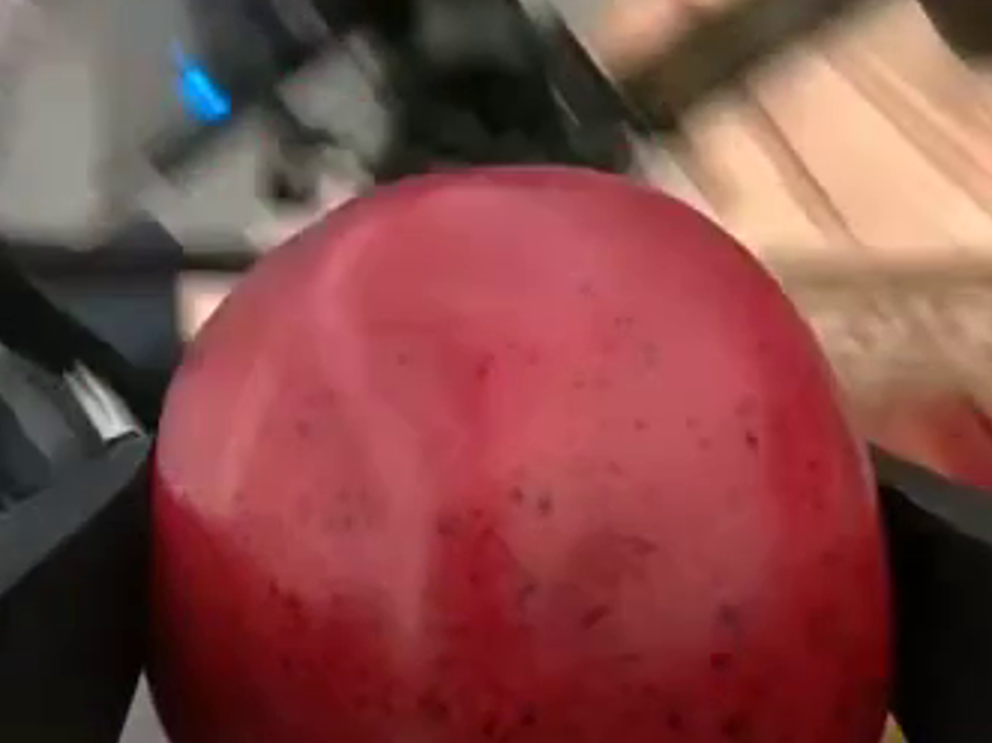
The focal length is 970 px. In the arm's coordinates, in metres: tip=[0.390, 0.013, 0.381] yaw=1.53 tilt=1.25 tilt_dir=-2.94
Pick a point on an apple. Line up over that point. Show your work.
Apple: at (519, 507)
Where the gripper would land: (509, 475)
Gap right in the picture ≈ 0.013 m
Gap up in the picture ≈ -0.022 m
Picture right, in the arm's axes = (cos(yaw), sin(yaw)) = (cos(1.53), sin(1.53)) = (0.041, 0.999)
Picture up, in the arm's axes = (-sin(yaw), cos(yaw)) = (-0.999, 0.041)
Move = gap right × picture right + gap up × picture up = 0.013 × (0.041, 0.999) + (-0.022) × (-0.999, 0.041) = (0.023, 0.012) m
Goal = tip + move = (0.390, 0.013) + (0.023, 0.012) = (0.413, 0.025) m
Length of the move = √(0.023² + 0.012²) = 0.026 m
Lined up before the move (within 0.02 m)? 0.026 ≥ 0.02, so no
